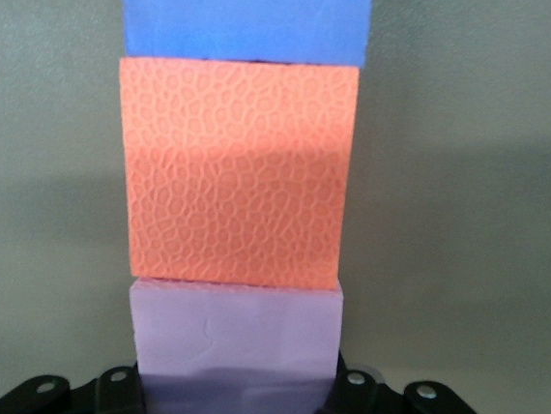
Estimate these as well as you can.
Question: which is nearer, the surface at [545, 103] or the surface at [313, 185]
Answer: The surface at [313, 185].

Question: which is nearer, the surface at [525, 195] or the light pink block at [238, 335]
Answer: The light pink block at [238, 335].

Question: which is nearer, the surface at [242, 382] or the surface at [83, 362]
Answer: The surface at [242, 382].

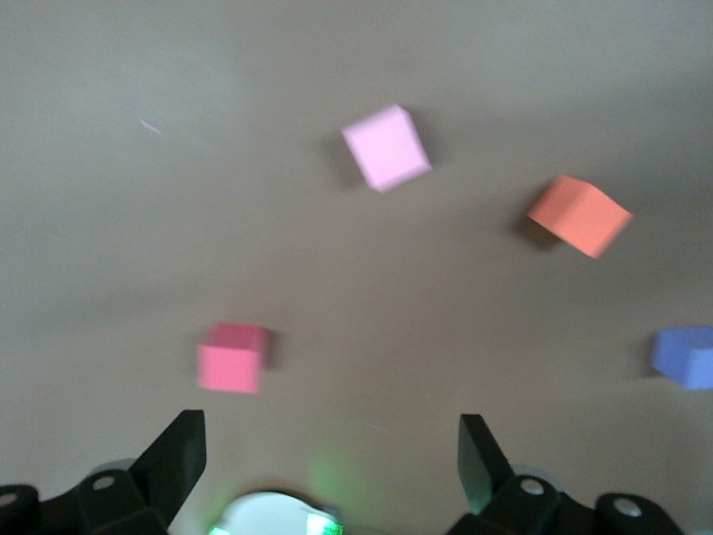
Question: which is nearer, the surface at [171, 406] or the red block at [233, 357]
Answer: The red block at [233, 357].

Question: which is nearer, the surface at [603, 473] or the surface at [425, 193]
Answer: The surface at [425, 193].

